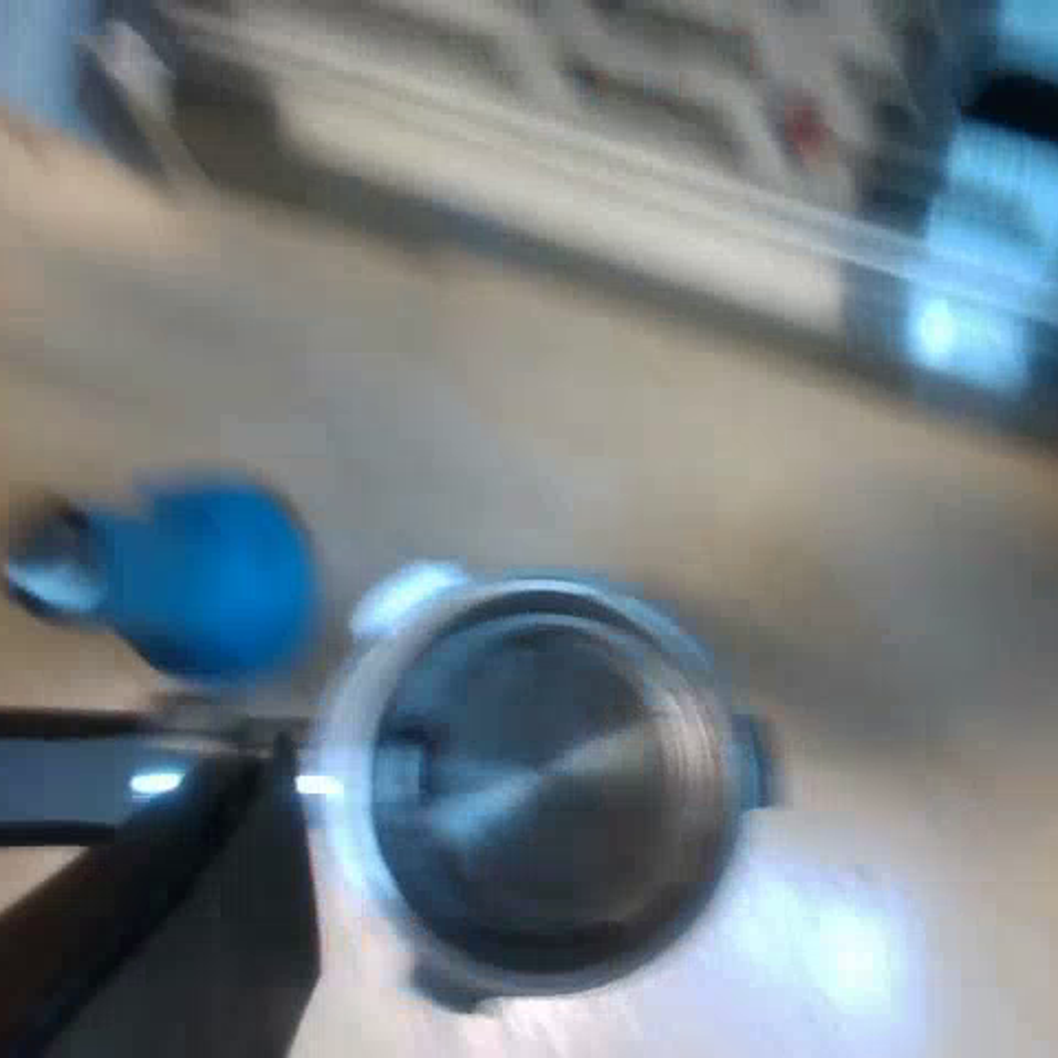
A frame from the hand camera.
Q: the blue tamper, width
[centimeters] A rough figure will do. Just the number.
A: 5
Q: What depth would a depth sensor at the camera report for the blue tamper, in centimeters? A rough figure will do. Just the number.
A: 31
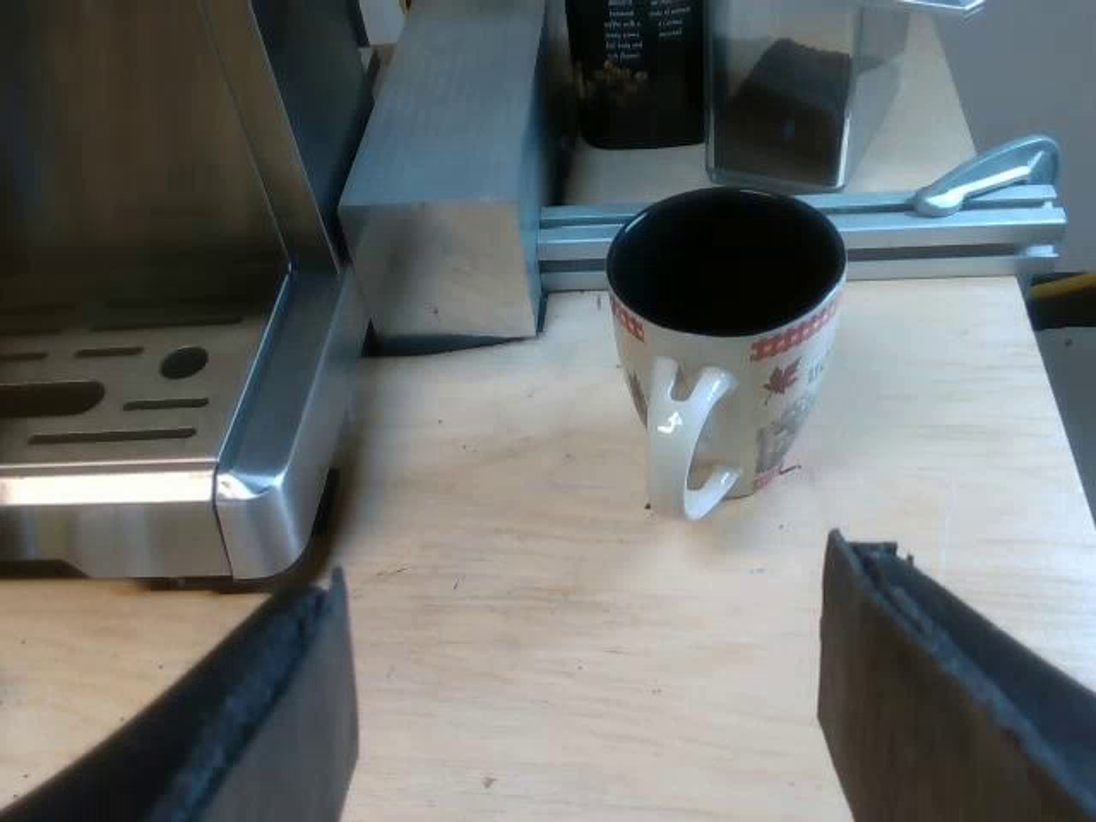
Q: the mug, width
[centimeters] A rough figure will do. Just the number.
A: 7
Q: What depth would a depth sensor at the camera report for the dark container, in centimeters? A rough figure will do. Just the number.
A: 56
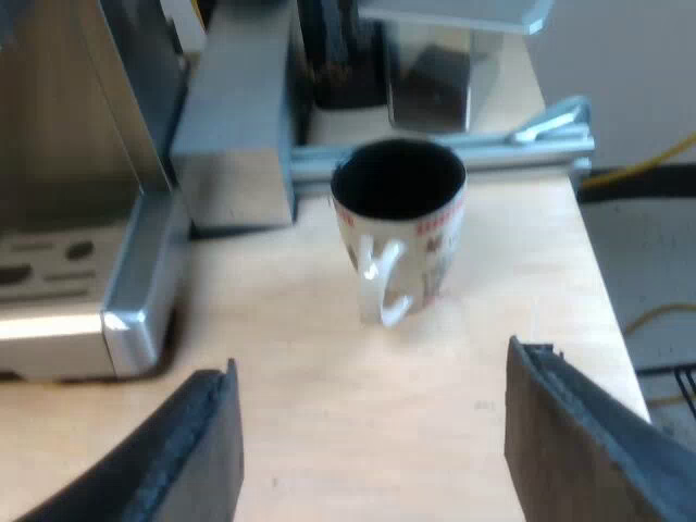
Q: the white mug, width
[centimeters] A rough figure will do. Just the number.
A: 7
Q: What depth would a depth sensor at the camera report for the metal rail, in centimeters? A rough figure will do. Just the number.
A: 53
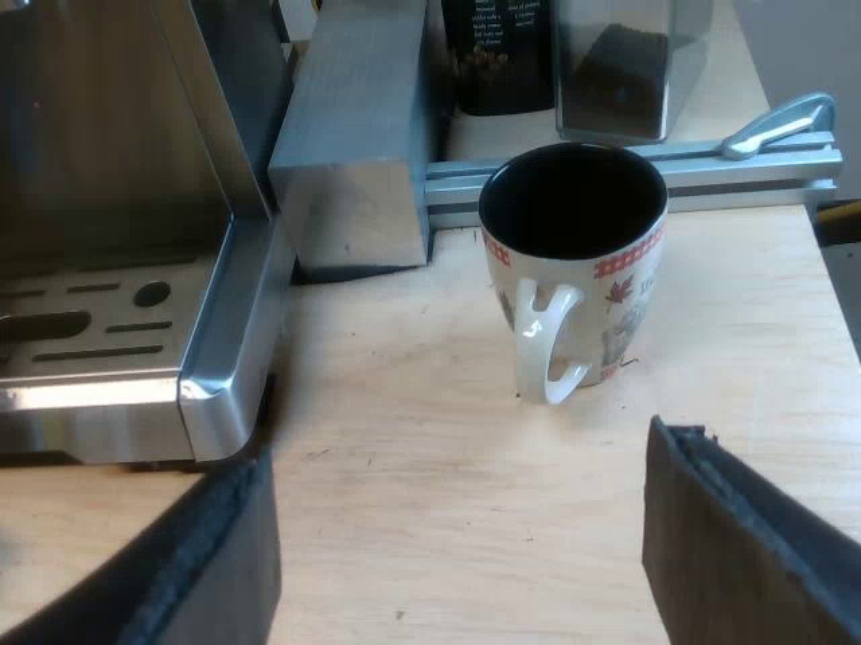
Q: What depth would a depth sensor at the camera report for the white mug, in centimeters? A rough figure will do. Just the number.
A: 34
